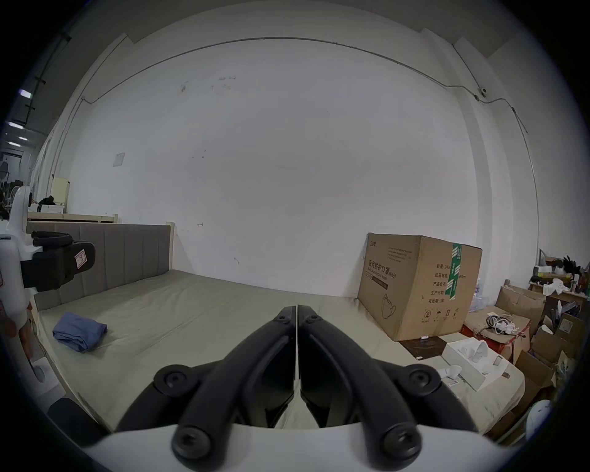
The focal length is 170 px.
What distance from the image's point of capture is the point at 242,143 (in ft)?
3.965

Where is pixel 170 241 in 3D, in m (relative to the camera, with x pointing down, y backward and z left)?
(0.043, -1.182, 1.003)

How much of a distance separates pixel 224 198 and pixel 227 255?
0.427 m

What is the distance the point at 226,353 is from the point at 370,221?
1.204 metres

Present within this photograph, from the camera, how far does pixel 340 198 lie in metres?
1.222

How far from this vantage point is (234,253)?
4.057 feet

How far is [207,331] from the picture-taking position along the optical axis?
22.39 inches

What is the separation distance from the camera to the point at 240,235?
1233mm

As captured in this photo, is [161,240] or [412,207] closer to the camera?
[161,240]

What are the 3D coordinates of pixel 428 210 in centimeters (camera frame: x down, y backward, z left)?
(-22.2, -119.3, -113.9)

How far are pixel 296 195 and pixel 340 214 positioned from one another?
0.352 meters

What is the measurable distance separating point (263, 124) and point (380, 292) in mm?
1461

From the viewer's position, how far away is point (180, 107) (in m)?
1.186

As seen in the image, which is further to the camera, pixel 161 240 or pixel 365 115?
pixel 365 115

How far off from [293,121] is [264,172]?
0.501 m

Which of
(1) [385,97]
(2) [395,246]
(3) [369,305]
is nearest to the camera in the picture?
(2) [395,246]

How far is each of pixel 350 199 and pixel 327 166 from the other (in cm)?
29.4

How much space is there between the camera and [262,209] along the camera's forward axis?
4.025 feet

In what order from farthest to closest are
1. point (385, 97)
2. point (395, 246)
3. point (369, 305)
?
point (385, 97) > point (369, 305) > point (395, 246)

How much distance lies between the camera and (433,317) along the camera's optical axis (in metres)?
0.622

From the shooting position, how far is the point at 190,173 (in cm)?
121.7

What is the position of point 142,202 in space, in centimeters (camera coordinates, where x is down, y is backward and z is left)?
(-32.5, -122.5, 145.6)

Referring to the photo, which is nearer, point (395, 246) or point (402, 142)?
point (395, 246)
